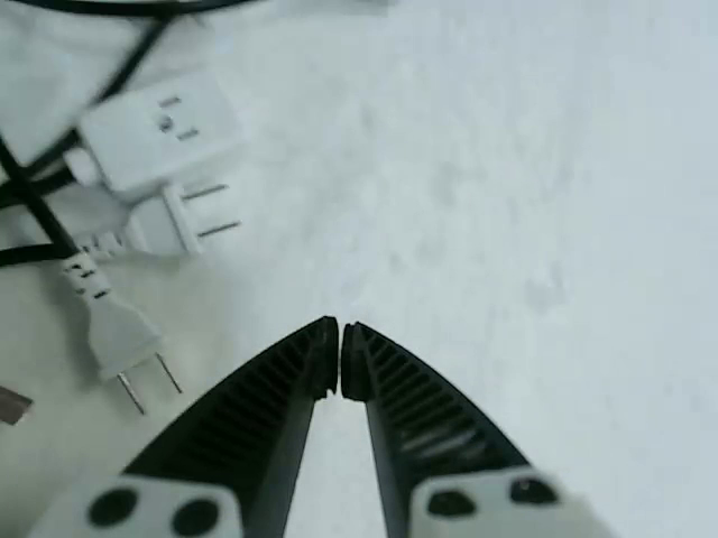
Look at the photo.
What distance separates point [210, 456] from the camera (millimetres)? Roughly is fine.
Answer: 85 mm
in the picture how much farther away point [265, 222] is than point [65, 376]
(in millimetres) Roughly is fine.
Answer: 29 mm
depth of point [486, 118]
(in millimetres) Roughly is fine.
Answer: 228 mm
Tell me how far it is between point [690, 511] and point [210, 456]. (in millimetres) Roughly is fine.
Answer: 224 mm
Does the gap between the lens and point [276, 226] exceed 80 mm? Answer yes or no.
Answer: yes
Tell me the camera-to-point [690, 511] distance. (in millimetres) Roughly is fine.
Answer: 217 mm
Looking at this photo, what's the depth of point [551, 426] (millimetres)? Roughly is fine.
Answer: 206 mm
